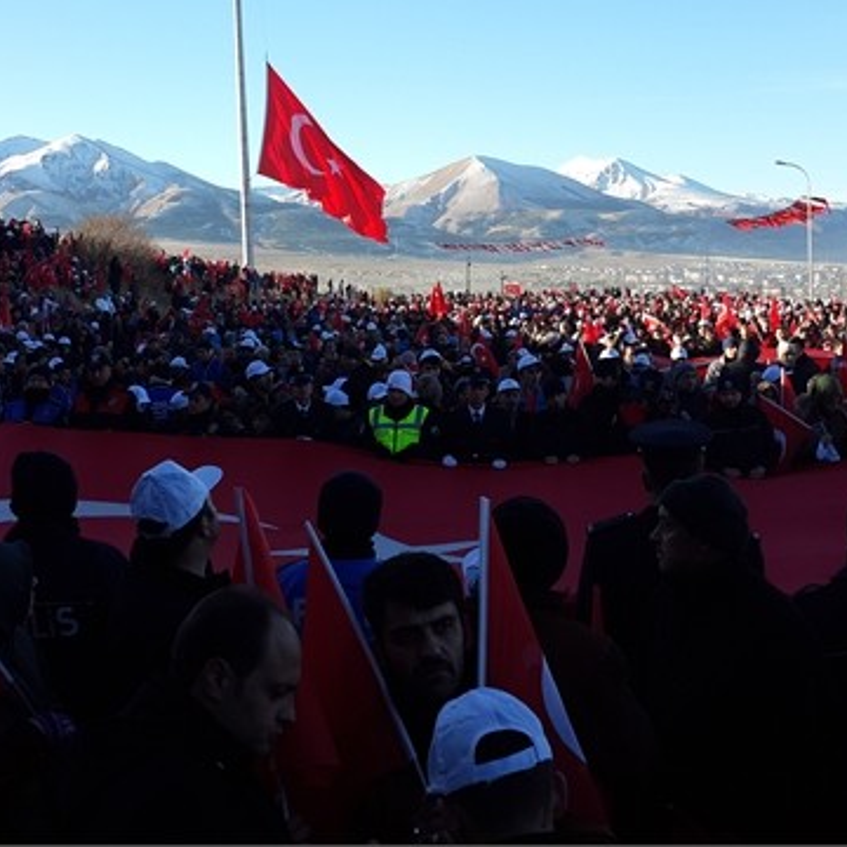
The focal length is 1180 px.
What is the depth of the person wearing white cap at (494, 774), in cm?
207.0
